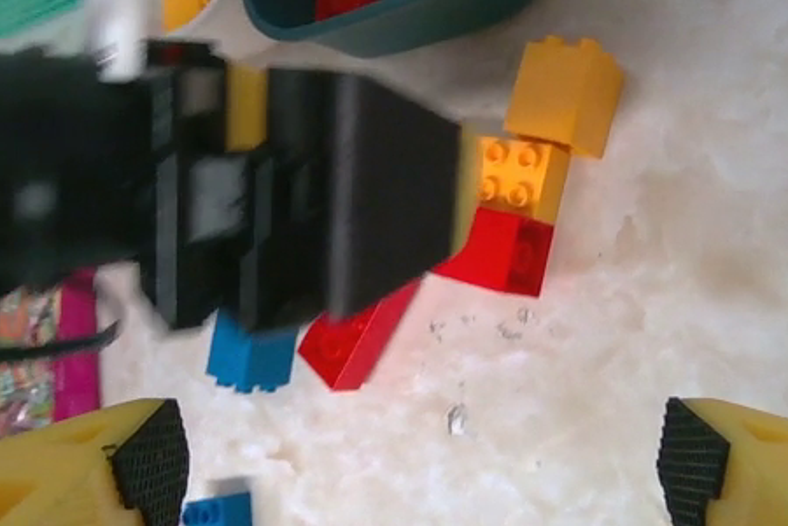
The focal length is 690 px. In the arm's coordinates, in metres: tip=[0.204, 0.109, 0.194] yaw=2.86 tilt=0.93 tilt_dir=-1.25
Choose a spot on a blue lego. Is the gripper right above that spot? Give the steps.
Blue lego: at (247, 362)
Where the gripper would land: (748, 391)
Gap right in the picture ≈ -0.227 m
Gap up in the picture ≈ 0.011 m
Picture right, in the arm's axes = (cos(yaw), sin(yaw)) = (cos(2.86), sin(2.86)) = (-0.961, 0.278)
Picture up, in the arm's axes = (-sin(yaw), cos(yaw)) = (-0.278, -0.961)
Move = gap right · picture right + gap up · picture up = -0.227 · (-0.961, 0.278) + 0.011 · (-0.278, -0.961) = (0.215, -0.074) m
New position = tip + move = (0.204, 0.109) + (0.215, -0.074) = (0.419, 0.035) m
Length of the move = √(0.215² + (-0.074)²) = 0.227 m
Lined up (within 0.02 m)? 0.227 ≥ 0.02, so no
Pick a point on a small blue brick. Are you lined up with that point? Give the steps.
Small blue brick: at (219, 523)
Where the gripper would land: (748, 391)
Gap right in the picture ≈ -0.257 m
Gap up in the picture ≈ -0.069 m
Picture right, in the arm's axes = (cos(yaw), sin(yaw)) = (cos(2.86), sin(2.86)) = (-0.961, 0.278)
Picture up, in the arm's axes = (-sin(yaw), cos(yaw)) = (-0.278, -0.961)
Move = gap right · picture right + gap up · picture up = -0.257 · (-0.961, 0.278) + (-0.069) · (-0.278, -0.961) = (0.266, -0.005) m
New position = tip + move = (0.204, 0.109) + (0.266, -0.005) = (0.470, 0.104) m
Length of the move = √(0.266² + (-0.005)²) = 0.266 m
Lined up (within 0.02 m)? 0.266 ≥ 0.02, so no
